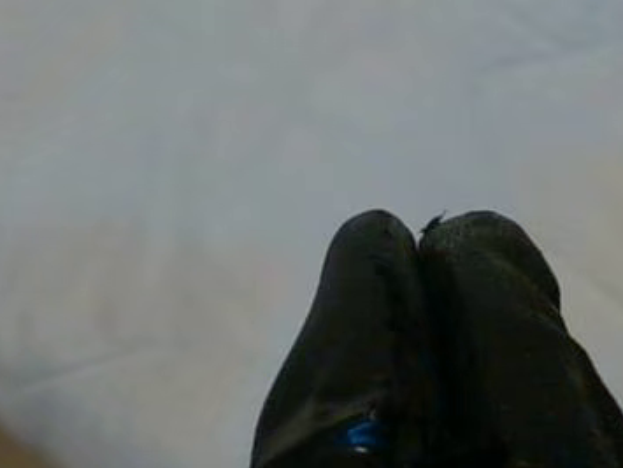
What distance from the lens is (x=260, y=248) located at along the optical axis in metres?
0.235

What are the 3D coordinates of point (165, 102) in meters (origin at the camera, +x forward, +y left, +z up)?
(0.275, 0.056, 0.051)

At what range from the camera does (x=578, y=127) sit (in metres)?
0.214

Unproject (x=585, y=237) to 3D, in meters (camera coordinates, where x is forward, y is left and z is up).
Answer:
(0.199, -0.078, -0.001)

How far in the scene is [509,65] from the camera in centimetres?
23.2

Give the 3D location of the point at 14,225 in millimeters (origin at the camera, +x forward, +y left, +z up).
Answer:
(276, 111, 4)

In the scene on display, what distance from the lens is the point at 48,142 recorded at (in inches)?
11.24

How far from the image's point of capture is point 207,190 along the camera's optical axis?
252 millimetres

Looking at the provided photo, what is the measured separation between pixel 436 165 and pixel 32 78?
0.592ft

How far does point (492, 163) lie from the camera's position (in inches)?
8.61

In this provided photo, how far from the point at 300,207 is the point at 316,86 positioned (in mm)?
49

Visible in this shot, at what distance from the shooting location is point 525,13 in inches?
9.40

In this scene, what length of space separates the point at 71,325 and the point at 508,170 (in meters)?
0.156

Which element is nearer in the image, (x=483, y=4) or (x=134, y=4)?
(x=483, y=4)

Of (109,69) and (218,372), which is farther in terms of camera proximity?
(109,69)

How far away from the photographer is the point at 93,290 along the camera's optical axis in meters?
0.253

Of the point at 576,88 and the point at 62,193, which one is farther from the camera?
the point at 62,193

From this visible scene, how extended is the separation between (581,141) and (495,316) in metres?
0.160

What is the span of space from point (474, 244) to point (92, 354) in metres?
0.189

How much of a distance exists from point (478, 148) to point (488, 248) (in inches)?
5.69

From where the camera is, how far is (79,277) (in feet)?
0.844
